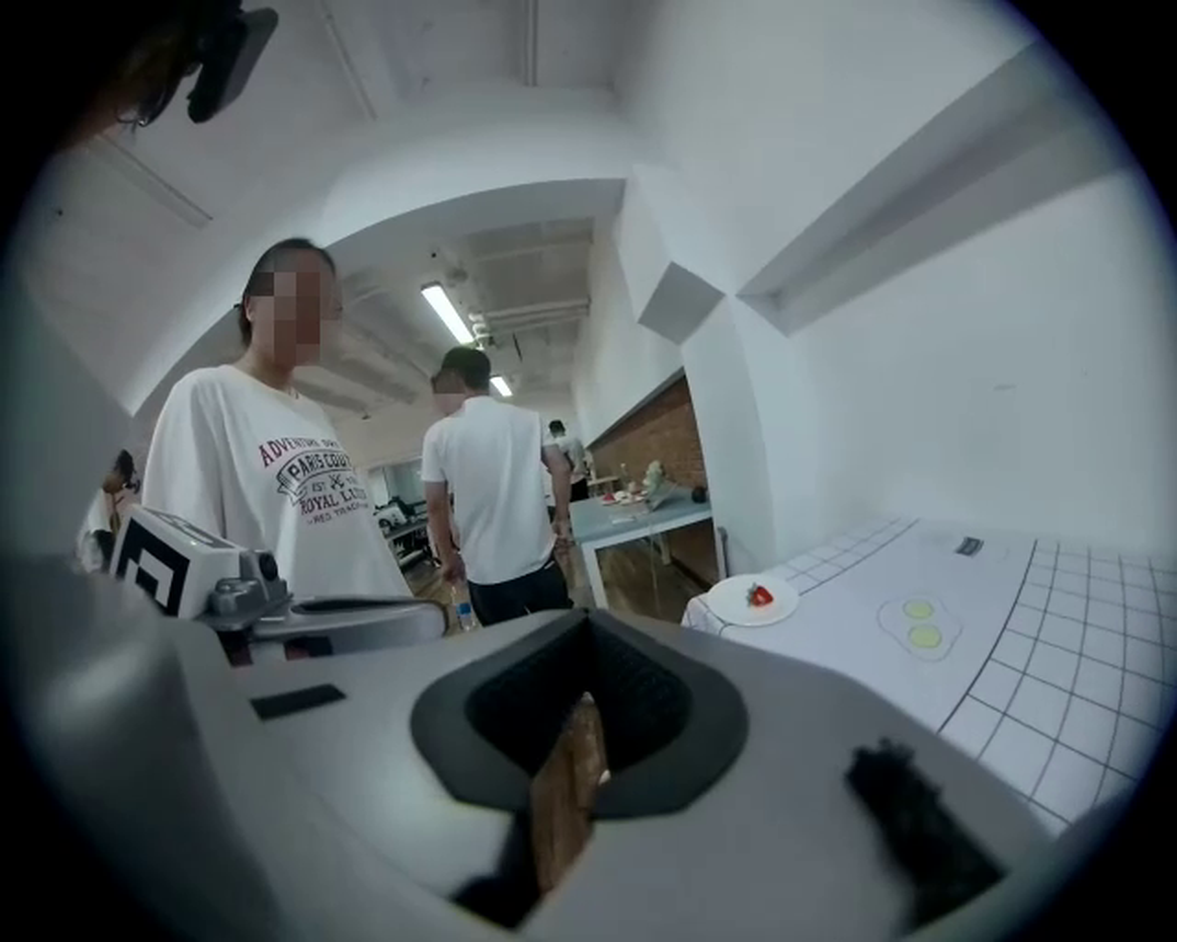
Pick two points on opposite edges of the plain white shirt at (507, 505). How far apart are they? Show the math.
True size ~ 63.4 cm
Endpoints: (462, 406), (537, 568)
Size in pixels = sqrt((537 - 462)**2 + (568 - 406)**2) = 179 px
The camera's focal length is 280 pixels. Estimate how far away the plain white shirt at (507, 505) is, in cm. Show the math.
Distance = focal length * true size / size in pixels = 280 * 63.4 / 179 = 99.2 cm
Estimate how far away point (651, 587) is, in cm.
204.9
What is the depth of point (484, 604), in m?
0.95
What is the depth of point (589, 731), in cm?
103.8
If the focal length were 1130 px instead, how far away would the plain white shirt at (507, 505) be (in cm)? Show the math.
Distance = focal length * true size / size in pixels = 1130 * 63.4 / 179 = 400.2 cm
